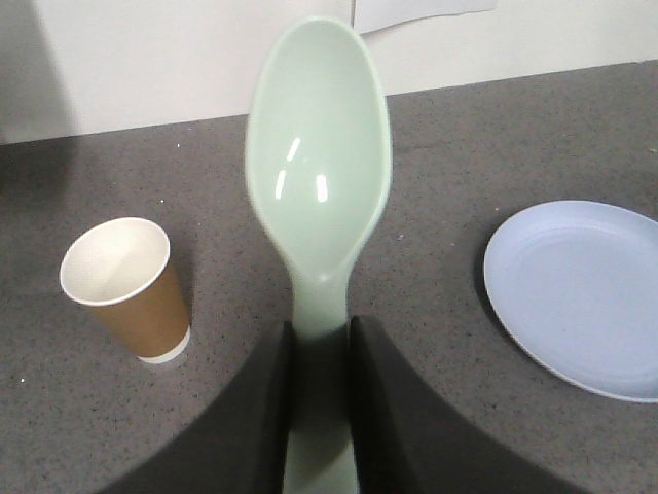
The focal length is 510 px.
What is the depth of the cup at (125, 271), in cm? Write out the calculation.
Physical size ≈ 13.3 cm
Endpoints: (83, 234), (190, 328)
Size in pixels = √((190 - 83)² + (328 - 234)²) = 142 px
Distance from the camera = focal length × physical size / size in pixels = 510 × 13.3 / 142 = 47.8 cm
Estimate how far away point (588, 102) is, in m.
0.726
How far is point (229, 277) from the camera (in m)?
0.556
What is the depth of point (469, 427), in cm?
7.6
